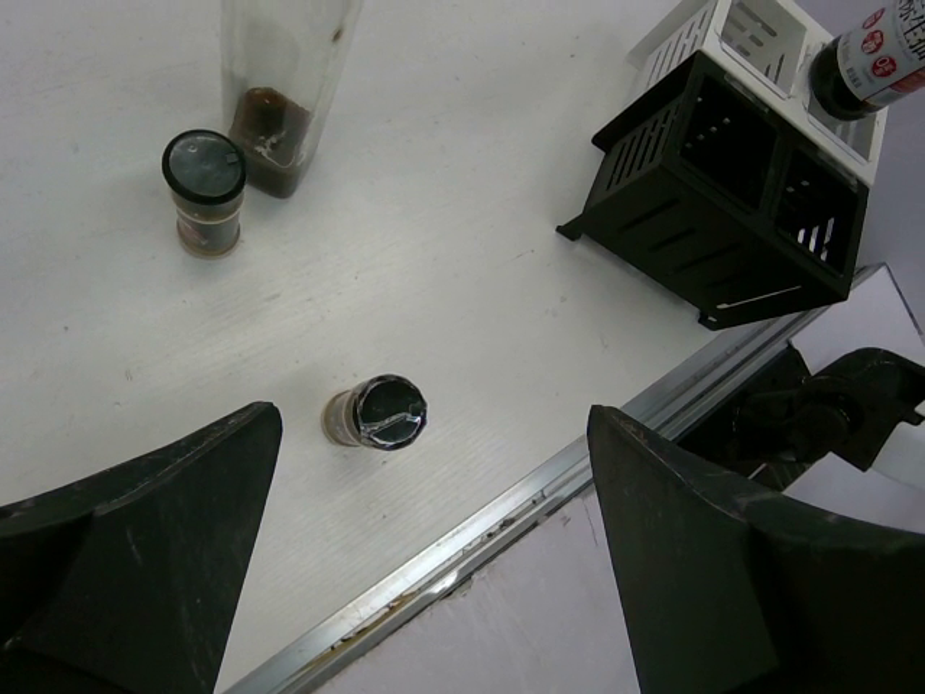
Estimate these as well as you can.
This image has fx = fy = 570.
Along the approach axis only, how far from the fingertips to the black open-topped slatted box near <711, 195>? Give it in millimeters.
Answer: ~246 millimeters.
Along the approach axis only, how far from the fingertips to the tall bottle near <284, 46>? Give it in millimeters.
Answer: ~184 millimeters.
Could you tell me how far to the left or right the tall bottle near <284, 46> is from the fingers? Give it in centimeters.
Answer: 7.1 centimeters to the left.
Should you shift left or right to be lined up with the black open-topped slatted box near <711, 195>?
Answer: Right.
